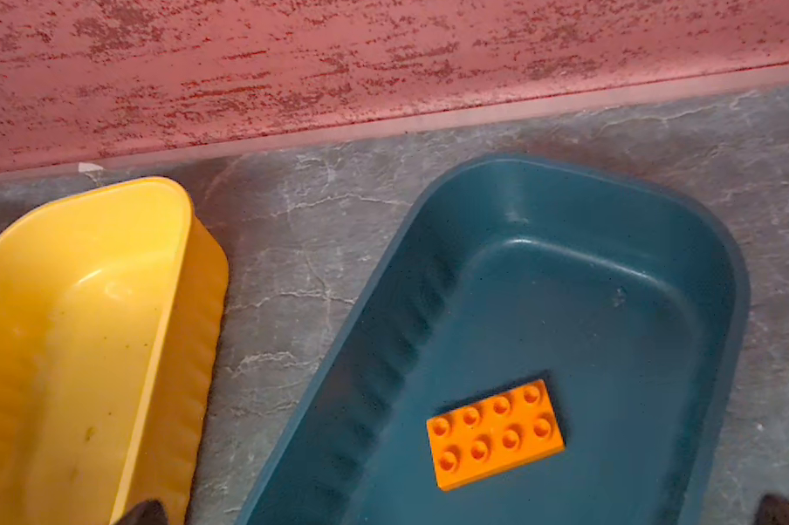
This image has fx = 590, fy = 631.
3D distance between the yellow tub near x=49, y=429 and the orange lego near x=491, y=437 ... 11 inches
